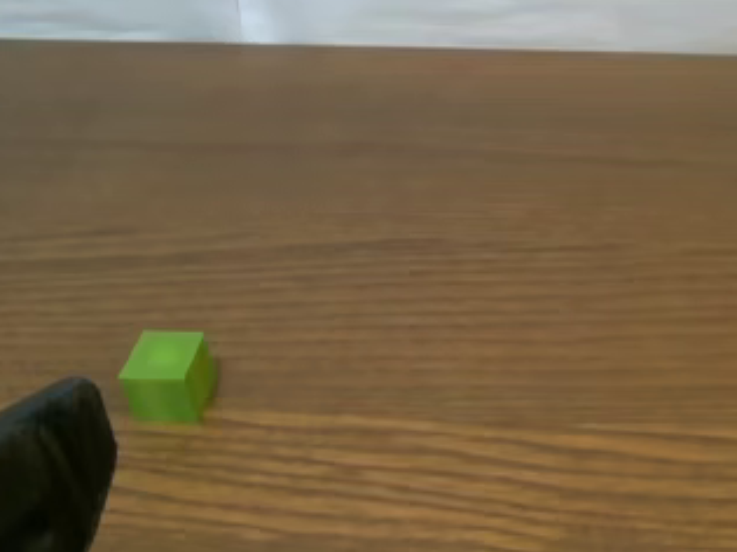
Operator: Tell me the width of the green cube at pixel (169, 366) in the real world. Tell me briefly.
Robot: I'd put it at 3.6cm.
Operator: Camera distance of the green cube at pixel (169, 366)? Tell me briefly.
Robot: The camera is 29.9cm from the green cube at pixel (169, 366).
